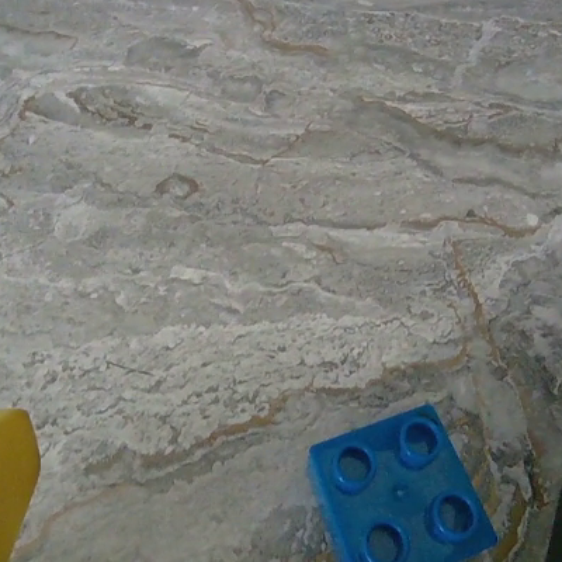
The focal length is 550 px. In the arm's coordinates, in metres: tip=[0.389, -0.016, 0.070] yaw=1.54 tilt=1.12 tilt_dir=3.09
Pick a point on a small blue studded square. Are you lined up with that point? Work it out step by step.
Small blue studded square: at (398, 498)
Going straight down, the gripper lands at: (299, 505)
Error right in the image ≈ 0.020 m
Error up in the image ≈ -0.003 m
Image right, in the arm's axes = (cos(yaw), sin(yaw)) = (cos(1.54), sin(1.54)) = (0.031, 1.000)
Image up, in the arm's axes = (-sin(yaw), cos(yaw)) = (-1.000, 0.031)
Move = error right × image right + error up × image up = 0.020 × (0.031, 1.000) + (-0.003) × (-1.000, 0.031) = (0.004, 0.020) m
Target = tip + move = (0.389, -0.016) + (0.004, 0.020) = (0.393, 0.004) m
Length of the move = √(0.004² + 0.020²) = 0.02040 m
Lined up (within 0.02 m)? 0.02040 ≥ 0.02, so no
